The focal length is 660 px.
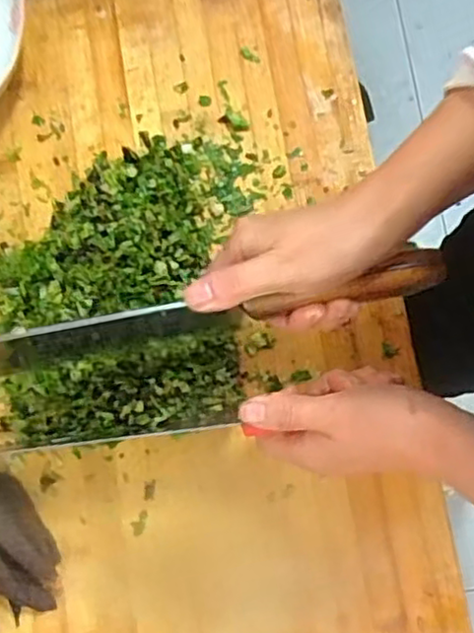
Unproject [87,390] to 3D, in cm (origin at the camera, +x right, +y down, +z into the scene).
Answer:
(-9.9, 5.1, 44.1)

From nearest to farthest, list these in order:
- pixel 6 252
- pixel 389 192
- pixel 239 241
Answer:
pixel 389 192 < pixel 239 241 < pixel 6 252

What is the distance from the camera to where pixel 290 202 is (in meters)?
0.49

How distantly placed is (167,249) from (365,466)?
204 millimetres

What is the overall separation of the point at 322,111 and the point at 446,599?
1.156ft

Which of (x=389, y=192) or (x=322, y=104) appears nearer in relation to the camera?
(x=389, y=192)

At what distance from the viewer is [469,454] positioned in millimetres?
310

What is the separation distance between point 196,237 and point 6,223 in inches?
5.38

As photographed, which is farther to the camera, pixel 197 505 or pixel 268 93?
pixel 268 93

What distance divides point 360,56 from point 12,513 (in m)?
1.20

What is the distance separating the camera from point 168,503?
0.43m

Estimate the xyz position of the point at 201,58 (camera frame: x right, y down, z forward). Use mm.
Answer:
(-25, -187, 521)

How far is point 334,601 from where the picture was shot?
407 mm

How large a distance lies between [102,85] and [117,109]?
0.02 metres

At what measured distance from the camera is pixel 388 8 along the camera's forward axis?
53.68 inches

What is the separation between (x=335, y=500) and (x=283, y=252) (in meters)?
0.18

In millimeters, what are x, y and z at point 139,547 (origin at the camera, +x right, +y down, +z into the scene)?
(-63, 151, 418)

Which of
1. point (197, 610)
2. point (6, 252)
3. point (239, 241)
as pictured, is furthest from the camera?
point (6, 252)

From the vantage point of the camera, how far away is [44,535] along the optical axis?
0.41 m

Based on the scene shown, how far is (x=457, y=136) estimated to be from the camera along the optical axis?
1.037 feet

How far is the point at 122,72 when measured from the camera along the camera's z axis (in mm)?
522

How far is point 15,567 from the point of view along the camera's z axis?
39.2 cm
